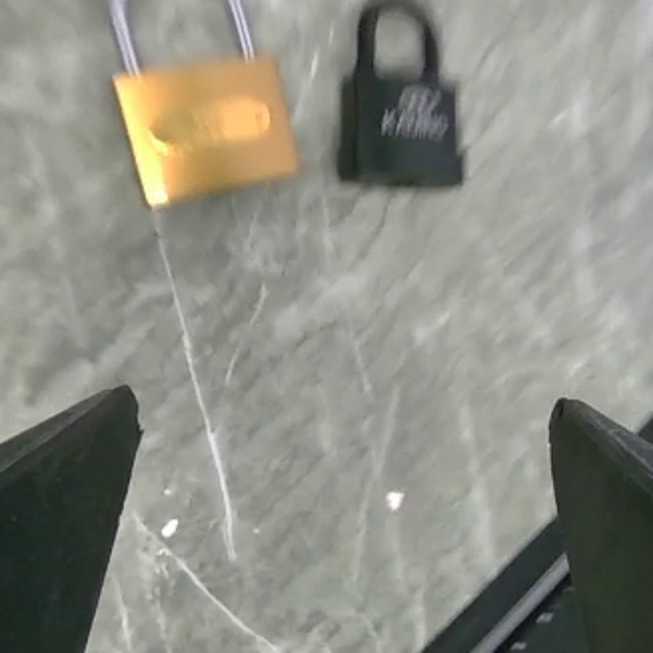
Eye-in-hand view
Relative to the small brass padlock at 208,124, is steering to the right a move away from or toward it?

Away from

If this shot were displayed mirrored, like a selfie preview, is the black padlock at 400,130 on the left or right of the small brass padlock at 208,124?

Left

